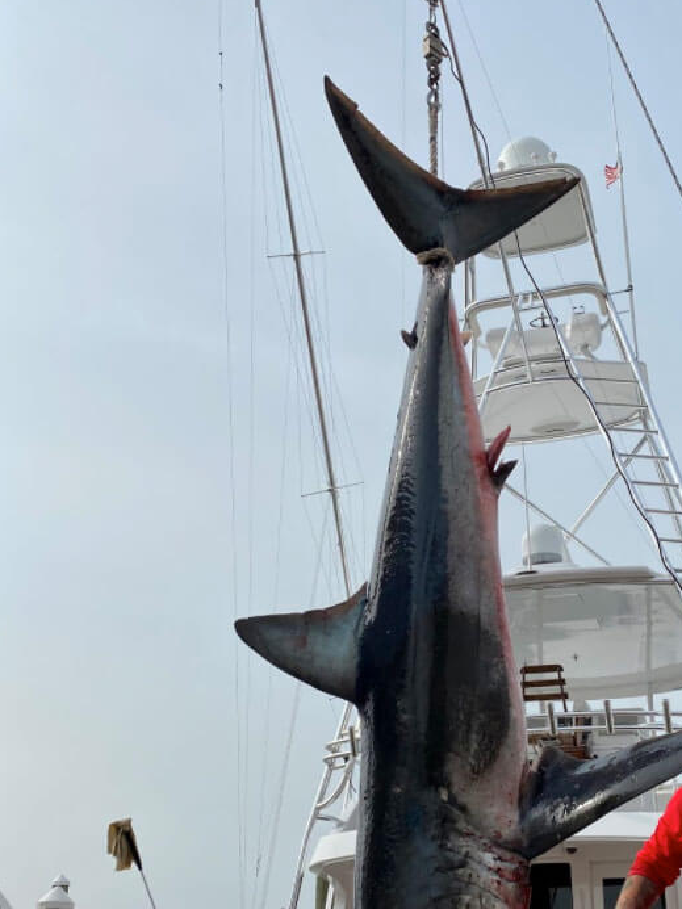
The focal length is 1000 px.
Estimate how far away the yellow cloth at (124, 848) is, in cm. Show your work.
Edges: (114, 820), (127, 870)
Actual span ≈ 35.5 cm
Span in the image = √((127 − 114)² + (870 − 820)²) = 52 px
Depth = focal length × actual span / span in the image = 1000 × 35.5 / 52 = 682.7 cm
